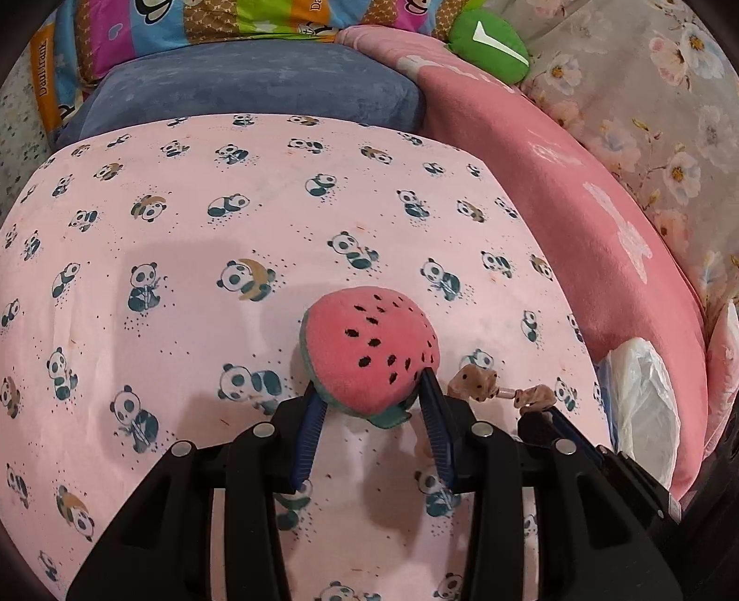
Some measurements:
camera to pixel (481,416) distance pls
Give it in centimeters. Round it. 17
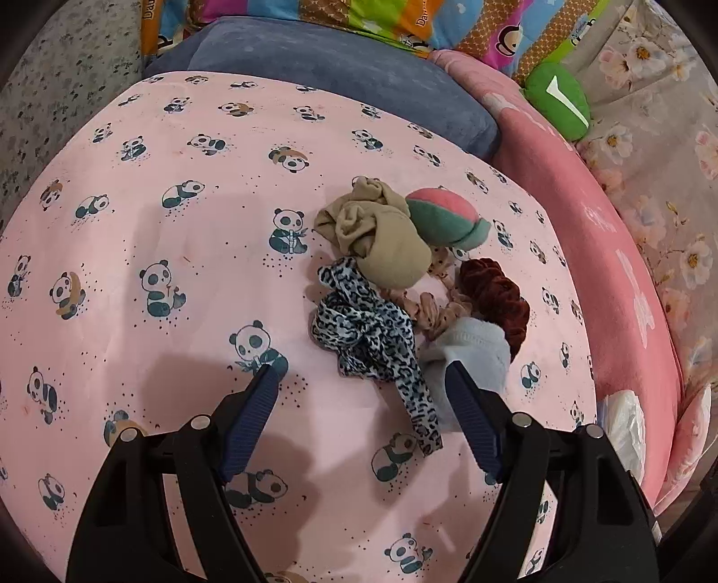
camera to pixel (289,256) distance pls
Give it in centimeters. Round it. 17
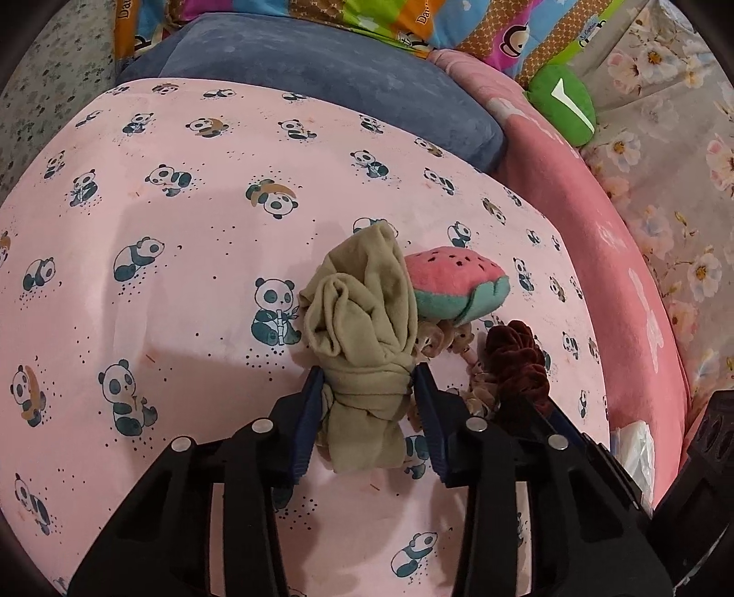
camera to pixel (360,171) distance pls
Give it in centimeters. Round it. 21
